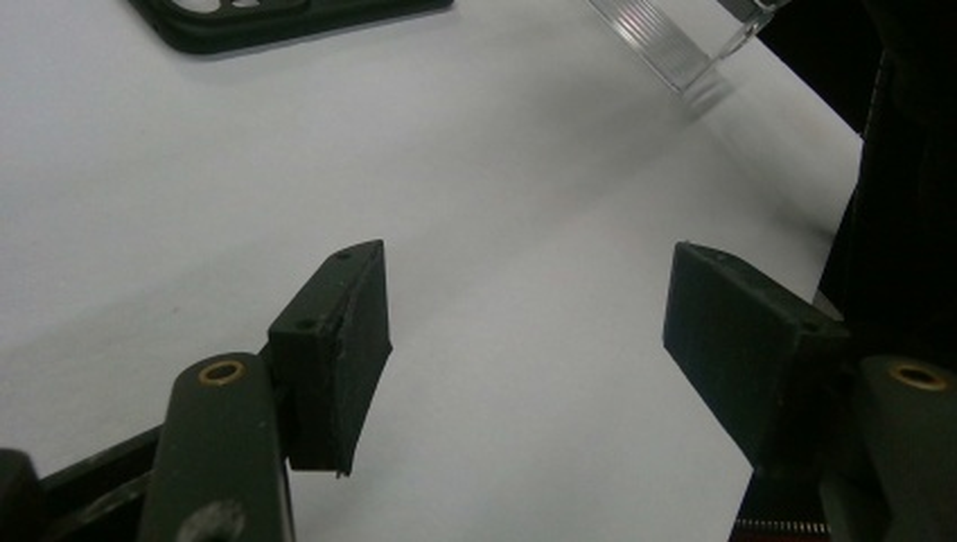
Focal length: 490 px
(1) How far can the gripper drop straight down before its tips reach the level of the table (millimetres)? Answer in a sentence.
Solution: The drop is 71 millimetres.
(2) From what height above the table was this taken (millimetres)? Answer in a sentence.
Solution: It's 154 millimetres up.
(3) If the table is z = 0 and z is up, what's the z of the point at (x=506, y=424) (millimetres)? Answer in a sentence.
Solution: Its height is 0 millimetres.
